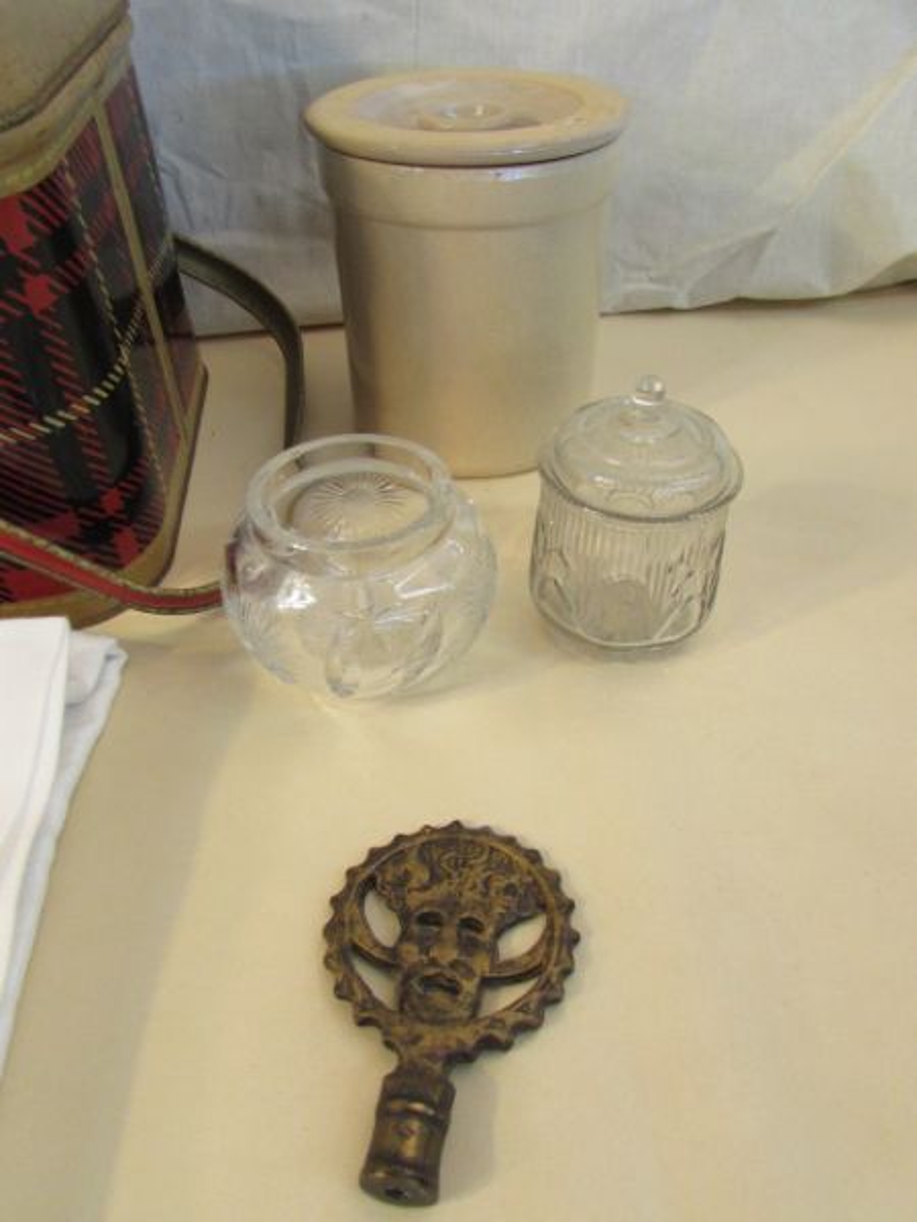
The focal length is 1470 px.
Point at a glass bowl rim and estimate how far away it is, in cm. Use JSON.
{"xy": [347, 546], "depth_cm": 55.8}
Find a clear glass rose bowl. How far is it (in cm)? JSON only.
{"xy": [357, 567], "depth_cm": 57.8}
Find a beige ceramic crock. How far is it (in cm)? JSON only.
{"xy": [469, 253], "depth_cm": 65.9}
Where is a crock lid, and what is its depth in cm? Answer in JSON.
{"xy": [469, 117], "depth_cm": 66.2}
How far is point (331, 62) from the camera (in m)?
0.775
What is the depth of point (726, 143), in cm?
83.3
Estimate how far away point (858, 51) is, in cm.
80.5
